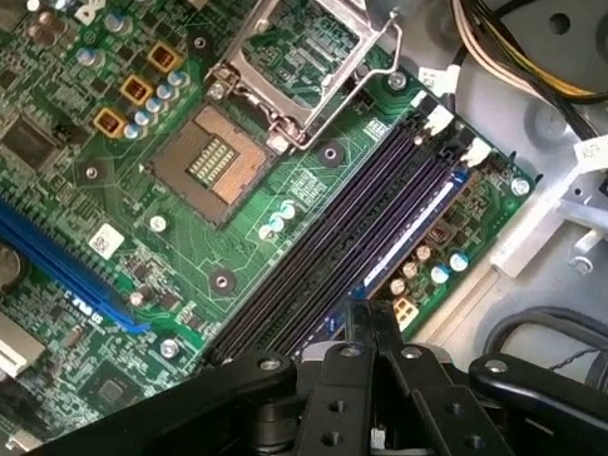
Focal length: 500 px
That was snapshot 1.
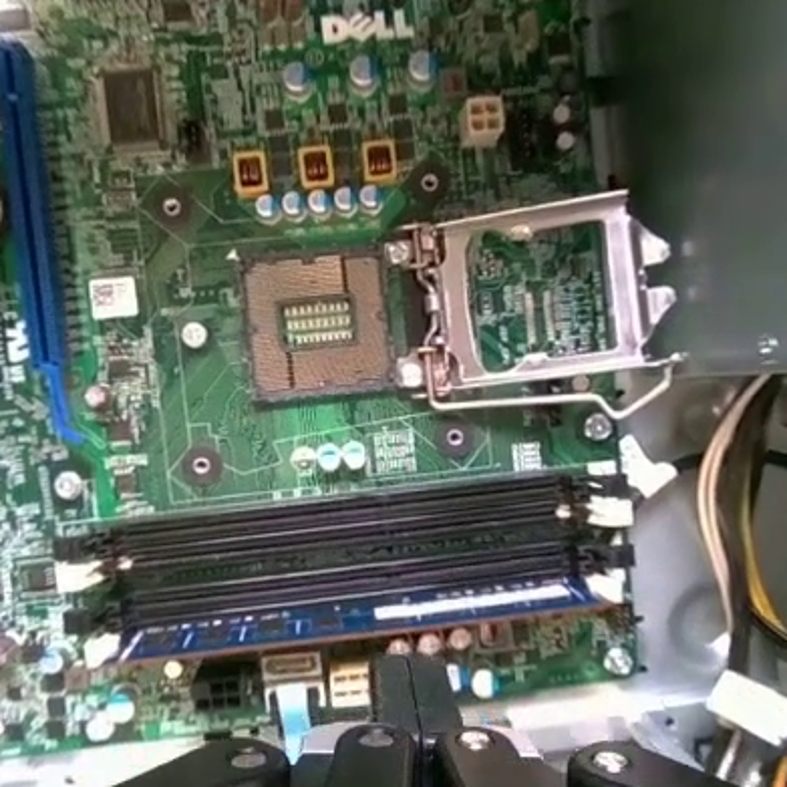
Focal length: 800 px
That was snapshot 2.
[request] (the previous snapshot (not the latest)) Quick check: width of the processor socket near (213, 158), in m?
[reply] 0.040
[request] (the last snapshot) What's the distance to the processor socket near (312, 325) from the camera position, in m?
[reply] 0.230
